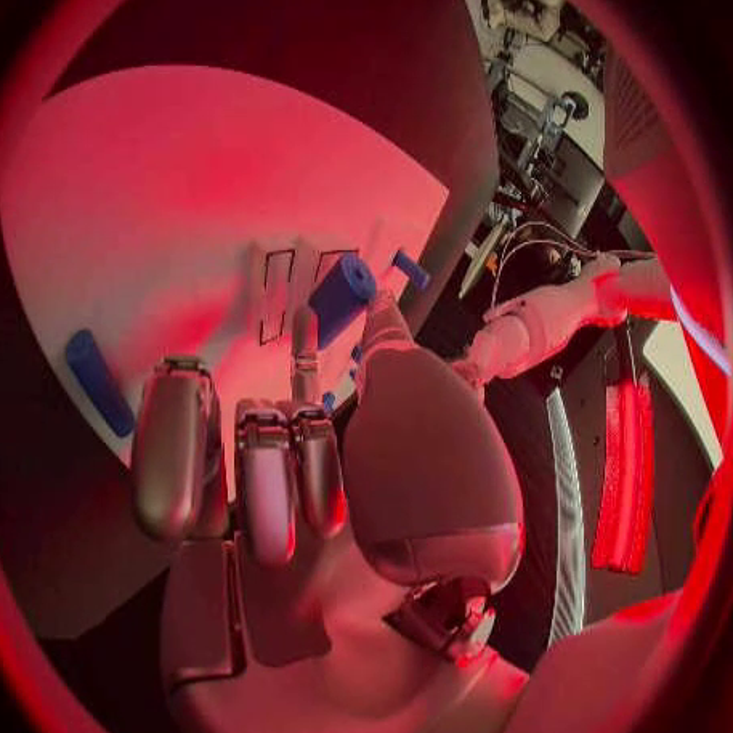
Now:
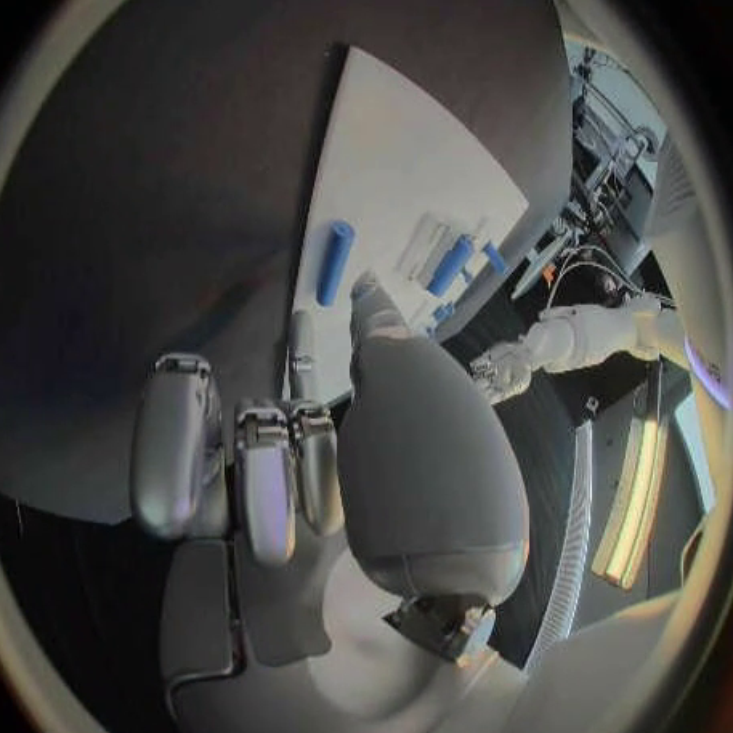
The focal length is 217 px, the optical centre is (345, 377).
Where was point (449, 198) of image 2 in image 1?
[288, 208]
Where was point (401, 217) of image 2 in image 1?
[199, 274]
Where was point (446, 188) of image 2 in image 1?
[272, 196]
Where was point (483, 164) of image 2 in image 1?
[341, 137]
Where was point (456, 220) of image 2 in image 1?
[323, 237]
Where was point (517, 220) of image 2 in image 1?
[438, 214]
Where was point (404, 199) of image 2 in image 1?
[188, 248]
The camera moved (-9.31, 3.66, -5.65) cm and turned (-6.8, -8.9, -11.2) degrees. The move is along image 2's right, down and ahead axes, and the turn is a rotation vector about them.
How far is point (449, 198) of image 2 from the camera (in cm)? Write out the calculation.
Match in image 1: (288, 208)
Lens distortion: too large to triangulate
Depth ≈ 15.5 cm
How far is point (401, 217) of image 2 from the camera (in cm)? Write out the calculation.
Match in image 1: (199, 274)
Lens distortion: too large to triangulate
Depth ≈ 15.0 cm
